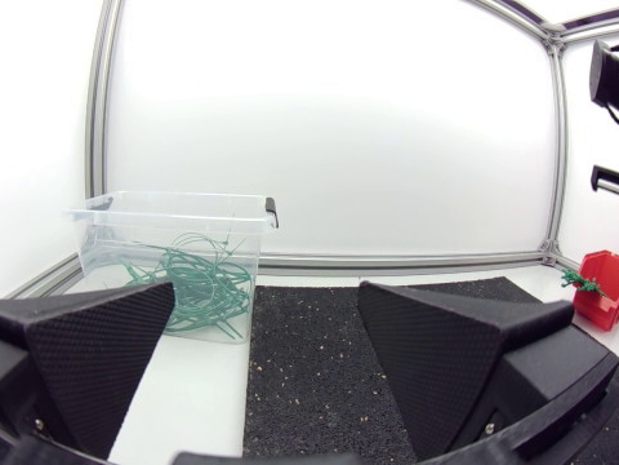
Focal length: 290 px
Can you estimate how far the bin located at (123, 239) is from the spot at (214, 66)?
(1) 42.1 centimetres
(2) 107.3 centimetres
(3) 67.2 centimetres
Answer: 1
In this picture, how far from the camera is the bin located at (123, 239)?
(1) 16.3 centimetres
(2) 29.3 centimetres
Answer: 2
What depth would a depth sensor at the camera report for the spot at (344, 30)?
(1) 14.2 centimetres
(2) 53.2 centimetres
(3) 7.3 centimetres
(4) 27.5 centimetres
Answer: 2
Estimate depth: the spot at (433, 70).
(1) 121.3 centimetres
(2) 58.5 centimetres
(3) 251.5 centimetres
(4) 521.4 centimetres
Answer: 2
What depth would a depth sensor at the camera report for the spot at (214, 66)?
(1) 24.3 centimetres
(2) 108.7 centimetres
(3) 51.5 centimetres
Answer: 3
